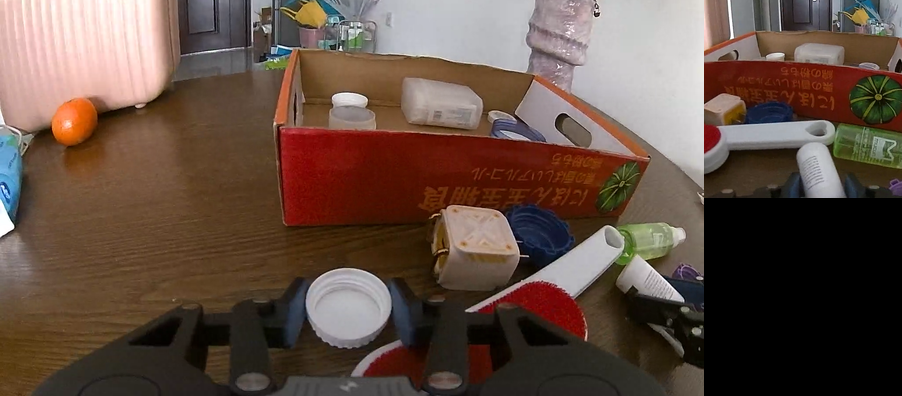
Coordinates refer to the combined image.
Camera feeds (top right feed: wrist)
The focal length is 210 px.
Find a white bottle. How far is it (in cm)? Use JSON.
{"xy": [817, 170], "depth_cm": 13.3}
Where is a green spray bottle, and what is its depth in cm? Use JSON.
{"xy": [881, 148], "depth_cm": 17.1}
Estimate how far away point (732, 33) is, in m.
2.439
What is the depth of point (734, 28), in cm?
246.3
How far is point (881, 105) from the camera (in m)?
0.215
